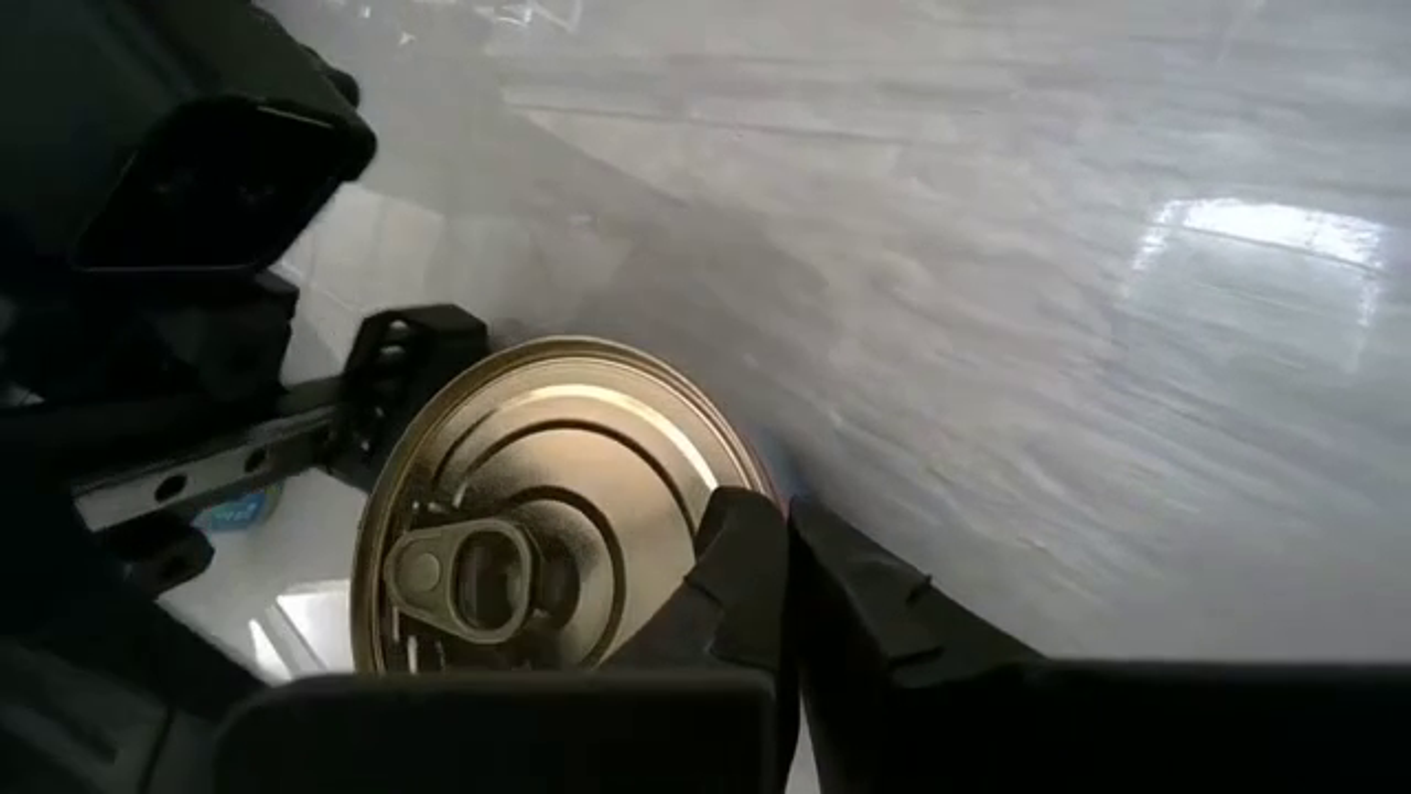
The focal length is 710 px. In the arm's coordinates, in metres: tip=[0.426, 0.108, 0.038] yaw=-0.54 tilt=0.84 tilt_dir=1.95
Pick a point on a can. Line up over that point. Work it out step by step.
Can: pixel (561, 462)
Spot straight below the gripper: (894, 515)
Gap right in the picture ≈ -0.042 m
Gap up in the picture ≈ 0.010 m
Picture right, in the arm's axes = (cos(yaw), sin(yaw)) = (cos(-0.54), sin(-0.54)) = (0.858, -0.514)
Picture up, in the arm's axes = (-sin(yaw), cos(yaw)) = (0.514, 0.858)
Move = gap right × picture right + gap up × picture up = -0.042 × (0.858, -0.514) + 0.010 × (0.514, 0.858) = (-0.031, 0.030) m
Goal = tip + move = (0.426, 0.108) + (-0.031, 0.030) = (0.395, 0.138) m
Distance to move = √((-0.031)² + 0.030²) = 0.043 m
Lined up before moving (within 0.02 m)? 0.043 ≥ 0.02, so no
